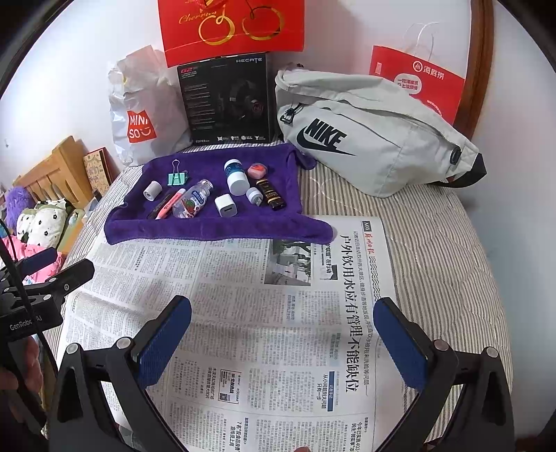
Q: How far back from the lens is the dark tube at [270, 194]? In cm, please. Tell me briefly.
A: Roughly 35.6 centimetres from the viewpoint.
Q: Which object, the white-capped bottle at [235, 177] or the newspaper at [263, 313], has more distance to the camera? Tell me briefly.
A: The white-capped bottle is the more distant one.
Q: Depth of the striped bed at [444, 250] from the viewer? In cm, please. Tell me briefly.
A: That's 29.6 centimetres.
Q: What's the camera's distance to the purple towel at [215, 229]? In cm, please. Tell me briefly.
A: The depth is 30.0 centimetres.
